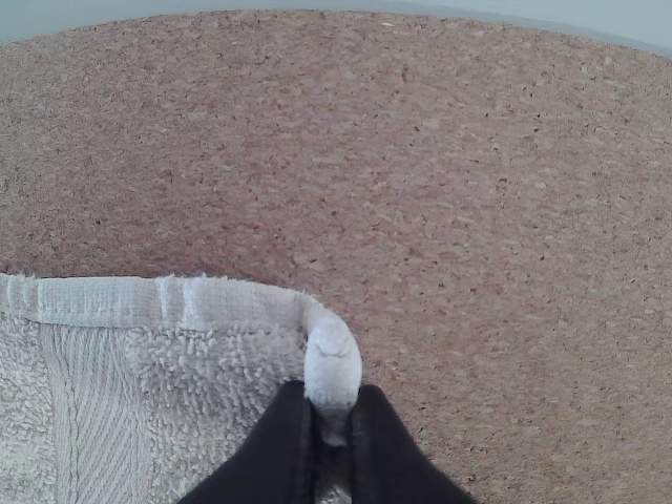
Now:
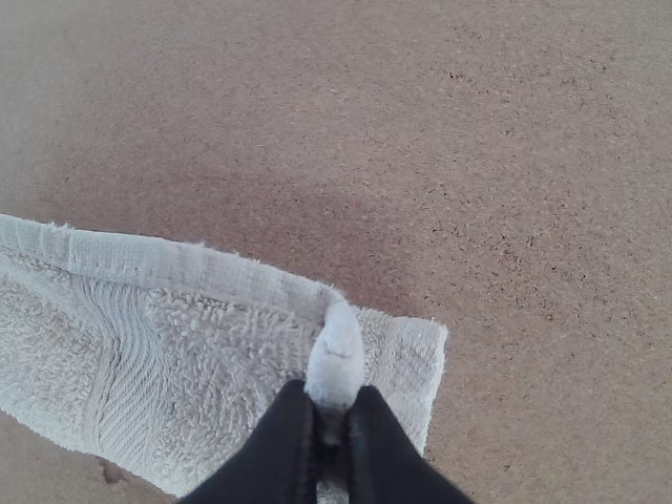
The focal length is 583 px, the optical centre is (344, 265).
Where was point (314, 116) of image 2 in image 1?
out of view
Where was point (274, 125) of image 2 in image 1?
out of view
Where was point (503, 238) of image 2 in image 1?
out of view
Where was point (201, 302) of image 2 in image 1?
moved
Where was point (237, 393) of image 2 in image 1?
moved
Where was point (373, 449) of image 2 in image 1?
on the gripper
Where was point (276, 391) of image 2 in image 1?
moved
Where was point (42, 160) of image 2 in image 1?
out of view
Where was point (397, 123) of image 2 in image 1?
out of view
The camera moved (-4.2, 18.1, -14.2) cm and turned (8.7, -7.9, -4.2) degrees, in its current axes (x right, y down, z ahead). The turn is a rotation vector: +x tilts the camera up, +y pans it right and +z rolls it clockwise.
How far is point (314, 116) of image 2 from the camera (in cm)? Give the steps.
In image 1: out of view, so can't triangulate
Depth by eye ≈ 24.7 cm
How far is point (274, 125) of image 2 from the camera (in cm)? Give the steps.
In image 1: out of view, so can't triangulate
Depth by eye ≈ 25.1 cm
